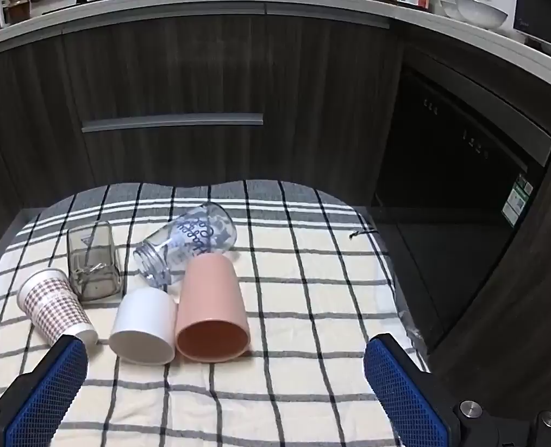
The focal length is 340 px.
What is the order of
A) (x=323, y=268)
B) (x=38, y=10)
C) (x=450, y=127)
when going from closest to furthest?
(x=323, y=268), (x=450, y=127), (x=38, y=10)

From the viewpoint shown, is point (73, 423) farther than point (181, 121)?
No

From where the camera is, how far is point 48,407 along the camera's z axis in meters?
0.07

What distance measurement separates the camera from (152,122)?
954mm

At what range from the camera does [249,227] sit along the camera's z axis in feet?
1.63

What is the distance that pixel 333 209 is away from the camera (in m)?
0.55

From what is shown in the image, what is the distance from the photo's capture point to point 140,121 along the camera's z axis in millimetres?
949

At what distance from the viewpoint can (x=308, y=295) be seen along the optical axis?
0.41 metres

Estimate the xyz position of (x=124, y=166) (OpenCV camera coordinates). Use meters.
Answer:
(-0.505, -0.201, 1.042)

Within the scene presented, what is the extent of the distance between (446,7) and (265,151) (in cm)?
76.6

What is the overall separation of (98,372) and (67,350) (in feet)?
0.89

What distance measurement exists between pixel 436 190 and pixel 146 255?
0.69m

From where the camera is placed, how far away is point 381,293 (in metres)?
0.42

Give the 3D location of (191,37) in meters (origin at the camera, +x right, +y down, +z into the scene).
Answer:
(-0.213, -0.522, 0.806)

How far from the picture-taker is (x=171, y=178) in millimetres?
1094

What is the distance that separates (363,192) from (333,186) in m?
0.12

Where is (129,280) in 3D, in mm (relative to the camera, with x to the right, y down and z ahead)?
(-189, 74, 402)

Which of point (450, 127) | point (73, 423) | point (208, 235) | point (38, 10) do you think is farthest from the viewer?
point (38, 10)

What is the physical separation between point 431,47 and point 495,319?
0.64 metres

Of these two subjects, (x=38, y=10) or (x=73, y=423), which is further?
(x=38, y=10)

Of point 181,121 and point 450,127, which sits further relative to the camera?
point 181,121

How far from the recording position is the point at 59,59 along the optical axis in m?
0.77

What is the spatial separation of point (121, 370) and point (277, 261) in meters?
0.24
